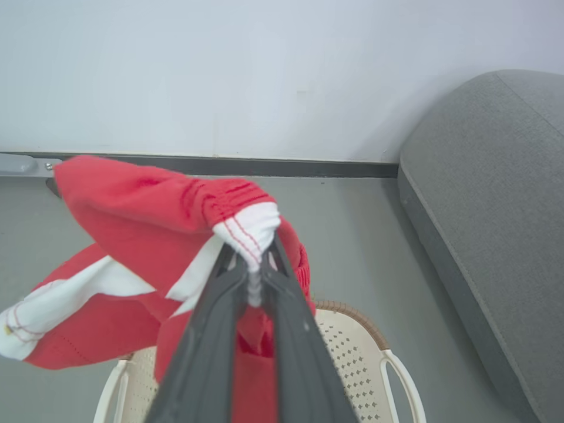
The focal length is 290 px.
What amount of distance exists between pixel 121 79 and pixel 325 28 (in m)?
0.337

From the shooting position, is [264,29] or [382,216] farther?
[382,216]

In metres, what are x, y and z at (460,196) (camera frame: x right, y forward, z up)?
(0.302, 0.504, 0.025)

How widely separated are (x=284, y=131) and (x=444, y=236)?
0.363 m

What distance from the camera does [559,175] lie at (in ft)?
1.262

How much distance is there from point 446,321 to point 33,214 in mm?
826

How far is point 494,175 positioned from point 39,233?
2.524ft

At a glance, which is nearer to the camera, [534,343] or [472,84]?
[534,343]

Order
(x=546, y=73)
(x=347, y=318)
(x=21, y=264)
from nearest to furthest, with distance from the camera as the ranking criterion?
(x=347, y=318), (x=21, y=264), (x=546, y=73)

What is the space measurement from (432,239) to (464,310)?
136 mm

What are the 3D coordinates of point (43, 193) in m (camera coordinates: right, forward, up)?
(-0.476, 0.511, 0.038)

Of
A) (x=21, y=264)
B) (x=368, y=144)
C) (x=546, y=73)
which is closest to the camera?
(x=21, y=264)

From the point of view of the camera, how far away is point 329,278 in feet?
1.853

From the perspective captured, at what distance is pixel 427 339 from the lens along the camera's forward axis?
1.761 feet

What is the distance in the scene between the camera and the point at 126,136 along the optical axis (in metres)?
0.530

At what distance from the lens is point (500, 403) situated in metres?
0.487

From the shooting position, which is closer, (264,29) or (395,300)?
(264,29)

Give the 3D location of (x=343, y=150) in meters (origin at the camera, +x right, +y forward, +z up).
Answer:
(0.143, 0.682, 0.143)

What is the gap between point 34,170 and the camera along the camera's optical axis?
47.1 cm

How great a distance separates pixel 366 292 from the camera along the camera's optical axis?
1.859 ft

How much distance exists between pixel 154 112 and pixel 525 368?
0.704m

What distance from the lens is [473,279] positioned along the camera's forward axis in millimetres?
475

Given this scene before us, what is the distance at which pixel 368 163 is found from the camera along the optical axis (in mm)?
731
